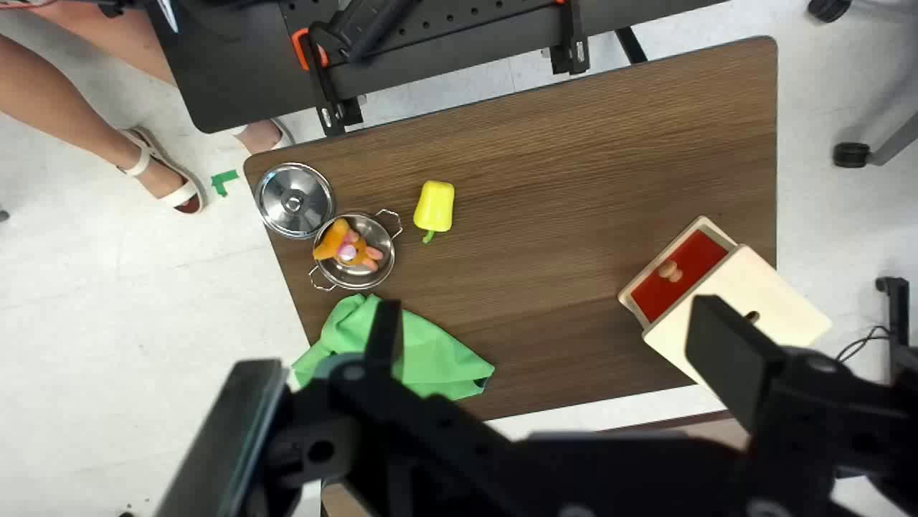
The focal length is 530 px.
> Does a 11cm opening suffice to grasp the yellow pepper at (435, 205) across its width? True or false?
true
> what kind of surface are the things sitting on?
a brown wood-grain tabletop
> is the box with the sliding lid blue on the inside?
no, it's red inside
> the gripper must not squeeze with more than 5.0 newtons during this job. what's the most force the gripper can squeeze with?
the gripper can squeeze with at most 5.0 newtons.
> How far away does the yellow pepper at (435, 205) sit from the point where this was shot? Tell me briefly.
59.7cm, roughly.
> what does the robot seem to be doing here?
probably moving toy kitchen items around on a table
